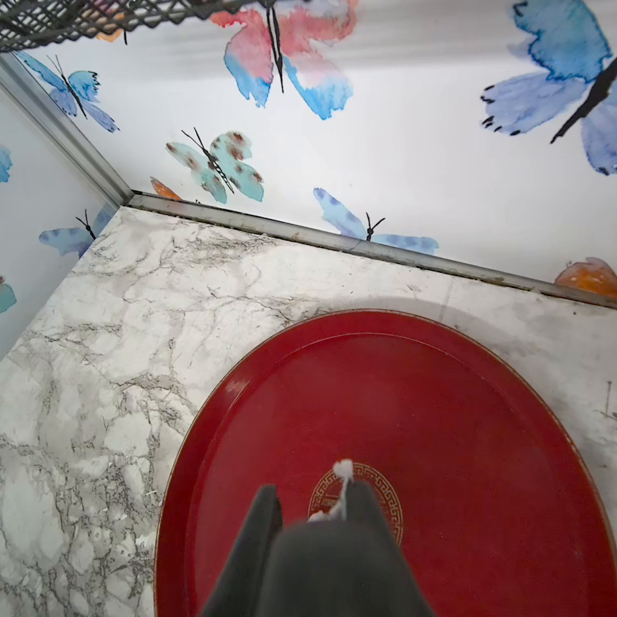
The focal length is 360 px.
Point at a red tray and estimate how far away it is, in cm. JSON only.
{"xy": [378, 389], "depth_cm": 30.7}
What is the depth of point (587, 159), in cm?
23.7
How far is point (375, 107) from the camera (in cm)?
28.3
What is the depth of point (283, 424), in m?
0.32
